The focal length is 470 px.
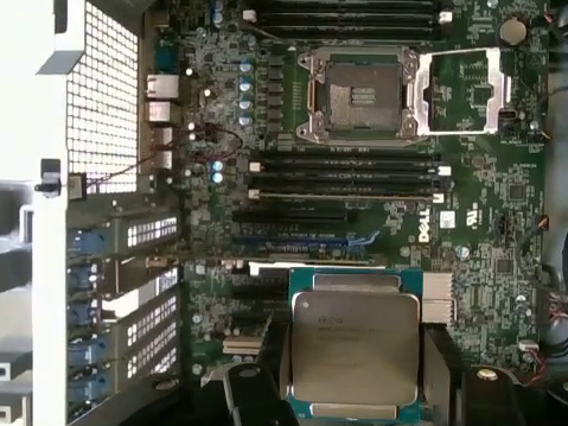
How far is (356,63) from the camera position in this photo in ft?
1.174

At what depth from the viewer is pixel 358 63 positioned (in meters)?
0.358

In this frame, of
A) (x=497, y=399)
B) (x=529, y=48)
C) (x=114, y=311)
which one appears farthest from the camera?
(x=529, y=48)

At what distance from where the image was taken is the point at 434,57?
35.2cm

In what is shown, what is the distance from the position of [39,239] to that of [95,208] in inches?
1.71

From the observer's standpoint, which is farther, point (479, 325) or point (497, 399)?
point (479, 325)

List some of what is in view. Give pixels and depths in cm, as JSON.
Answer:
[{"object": "cpu", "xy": [355, 347], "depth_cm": 15.9}]

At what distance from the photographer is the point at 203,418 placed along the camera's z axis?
0.341ft

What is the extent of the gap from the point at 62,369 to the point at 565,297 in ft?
1.134

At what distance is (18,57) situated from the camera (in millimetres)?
413

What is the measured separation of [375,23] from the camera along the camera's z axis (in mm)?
353

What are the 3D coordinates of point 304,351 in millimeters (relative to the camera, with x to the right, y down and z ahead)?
(7, 47, 162)

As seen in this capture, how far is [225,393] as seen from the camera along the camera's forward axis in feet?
0.359

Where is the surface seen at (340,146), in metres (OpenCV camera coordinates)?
(0.045, -0.052, 0.365)

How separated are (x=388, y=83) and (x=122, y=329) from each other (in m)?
0.253

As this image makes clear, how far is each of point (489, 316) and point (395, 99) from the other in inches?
7.36

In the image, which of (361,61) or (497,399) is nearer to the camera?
(497,399)

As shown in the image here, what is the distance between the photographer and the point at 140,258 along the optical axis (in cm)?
31.0
